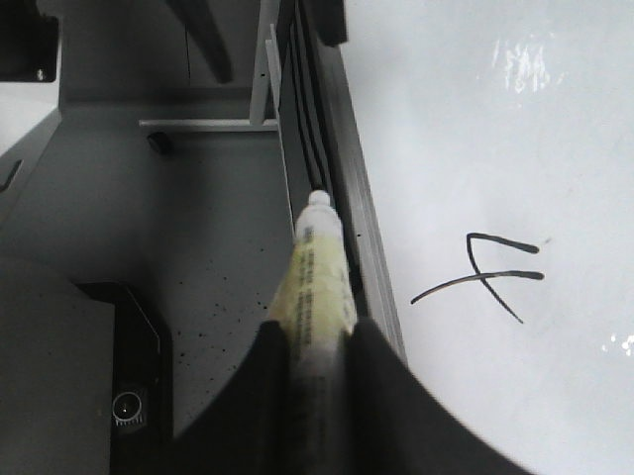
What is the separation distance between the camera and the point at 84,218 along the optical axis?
45.62 inches

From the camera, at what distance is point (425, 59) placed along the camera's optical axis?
1.135 feet

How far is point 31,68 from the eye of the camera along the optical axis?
413mm

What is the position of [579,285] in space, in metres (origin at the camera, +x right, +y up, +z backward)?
(0.135, -0.030, -0.255)

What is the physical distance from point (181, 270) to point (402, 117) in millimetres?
897

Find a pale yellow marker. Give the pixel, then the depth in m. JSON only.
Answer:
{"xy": [319, 278], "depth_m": 0.125}

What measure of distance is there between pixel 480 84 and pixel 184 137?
1.077 m

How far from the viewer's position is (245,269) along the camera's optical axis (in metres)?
1.164

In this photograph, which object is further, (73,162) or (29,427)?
(73,162)

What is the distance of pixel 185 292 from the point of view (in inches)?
44.05

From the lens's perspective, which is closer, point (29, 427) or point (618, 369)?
point (618, 369)

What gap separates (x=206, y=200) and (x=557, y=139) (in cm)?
103.0

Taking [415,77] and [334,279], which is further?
[415,77]

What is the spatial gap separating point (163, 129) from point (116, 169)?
0.160 m

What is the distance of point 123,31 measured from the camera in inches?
41.07

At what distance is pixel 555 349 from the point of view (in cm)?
25.6

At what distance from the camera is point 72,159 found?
121.2cm

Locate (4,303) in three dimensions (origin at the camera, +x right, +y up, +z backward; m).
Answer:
(-0.374, -0.090, -0.578)
